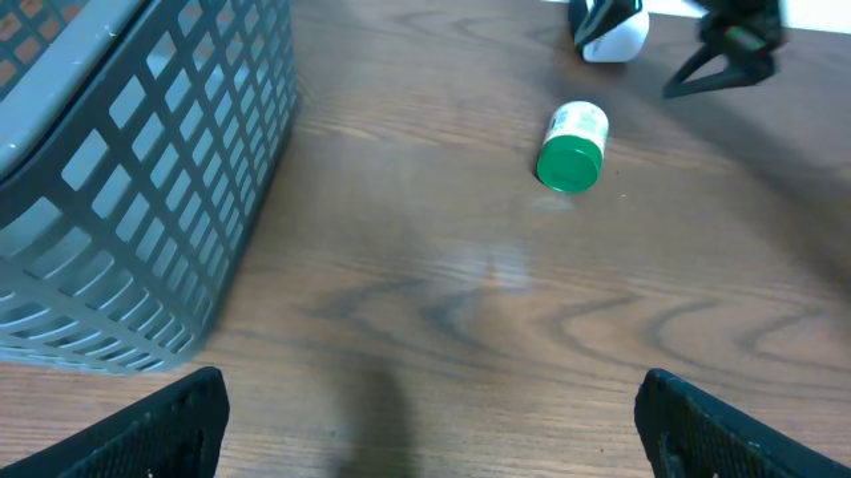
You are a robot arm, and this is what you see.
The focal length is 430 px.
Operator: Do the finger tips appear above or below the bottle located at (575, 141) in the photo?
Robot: below
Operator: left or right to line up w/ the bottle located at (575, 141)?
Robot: right
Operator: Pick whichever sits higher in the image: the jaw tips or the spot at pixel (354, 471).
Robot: the jaw tips
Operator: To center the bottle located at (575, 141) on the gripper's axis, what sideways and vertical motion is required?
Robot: 6.0 in to the right, 1.3 in down
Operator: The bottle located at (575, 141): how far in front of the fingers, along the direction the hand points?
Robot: approximately 14.9 in
